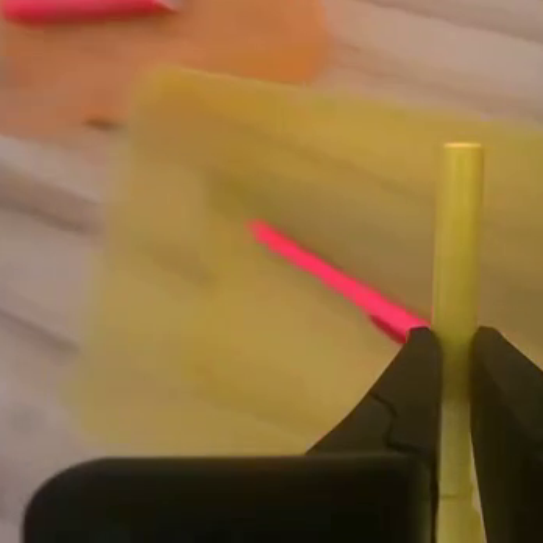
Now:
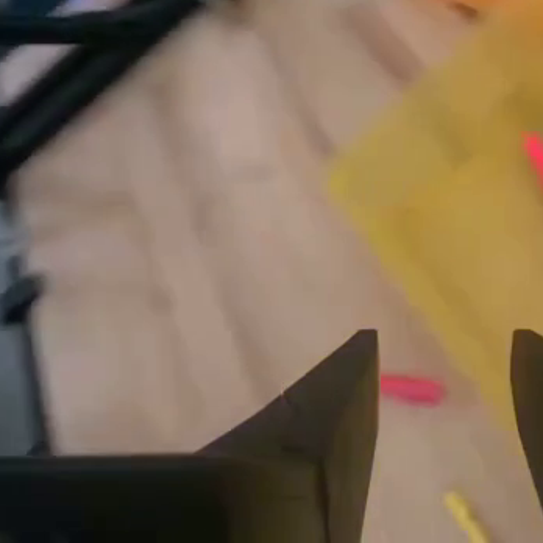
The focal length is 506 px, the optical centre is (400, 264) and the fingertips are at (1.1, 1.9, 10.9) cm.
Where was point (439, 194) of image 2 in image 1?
[211, 326]
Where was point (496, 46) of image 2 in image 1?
[158, 149]
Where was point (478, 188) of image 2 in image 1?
[243, 299]
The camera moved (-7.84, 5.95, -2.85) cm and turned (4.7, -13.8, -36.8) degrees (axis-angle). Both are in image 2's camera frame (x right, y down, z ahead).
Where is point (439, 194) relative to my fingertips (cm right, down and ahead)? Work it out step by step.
Match in image 1: (211, 326)
Lens distortion: small
Corrected for the turn = (211, 326) rotated by (-4.7, 13.8, 36.8) degrees = (321, 278)
Shift in x = 321 - 439 = -118 px
Pixels from centre = 321 - 400 = -79 px
Depth = (focal length * move right - pixels from centre * move ahead) / shift = (506 * (-7.84) - (-79) * (-2.85)) / (-118) = (-3967.04 - 225.15) / (-118) = -4192.19 / (-118) = 35.5 cm
Right of the camera = (x - centre x) * depth / focal length = (439 - 400) * 35.5 / 506 = 2.7 cm
Down from the camera = (y - centre y) * depth / focal length = (194 - 264) * 35.5 / 506 = -4.9 cm
From the fingertips = (right, down, depth) - fingertips = (2.7, -4.9, 35.5) - (1.1, 1.9, 10.9) = (1.6, -6.8, 24.6) cm
Between the fingers? no
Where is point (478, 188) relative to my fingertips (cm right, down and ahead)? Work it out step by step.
Match in image 1: (243, 299)
Lens distortion: small
Corrected for the turn = (243, 299) rotated by (-4.7, 13.8, 36.8) degrees = (359, 276)
Shift in x = 359 - 478 = -119 px
Pixels from centre = 359 - 400 = -41 px
Depth = (focal length * move right - pixels from centre * move ahead) / shift = (506 * (-7.84) - (-41) * (-2.85)) / (-119) = (-3967.04 - 116.85) / (-119) = -4083.89 / (-119) = 34.3 cm
Right of the camera = (x - centre x) * depth / focal length = (478 - 400) * 34.3 / 506 = 5.3 cm
Down from the camera = (y - centre y) * depth / focal length = (188 - 264) * 34.3 / 506 = -5.2 cm
From the fingertips = (right, down, depth) - fingertips = (5.3, -5.2, 34.3) - (1.1, 1.9, 10.9) = (4.2, -7.1, 23.4) cm
Between the fingers? no
